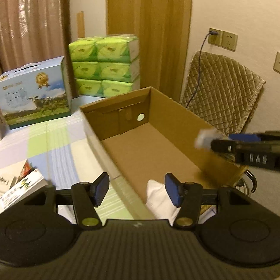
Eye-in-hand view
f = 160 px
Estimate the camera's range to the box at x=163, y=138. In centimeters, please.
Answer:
Roughly 47.9 centimeters.
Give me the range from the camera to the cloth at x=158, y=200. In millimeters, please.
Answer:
Roughly 287 millimeters.
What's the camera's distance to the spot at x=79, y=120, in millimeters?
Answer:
Depth: 531 millimeters.
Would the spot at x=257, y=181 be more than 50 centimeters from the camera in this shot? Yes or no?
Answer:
Yes.
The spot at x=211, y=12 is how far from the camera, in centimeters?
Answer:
Looks like 57.2 centimeters.
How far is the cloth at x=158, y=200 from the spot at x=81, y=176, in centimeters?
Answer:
19.5 centimeters or so.
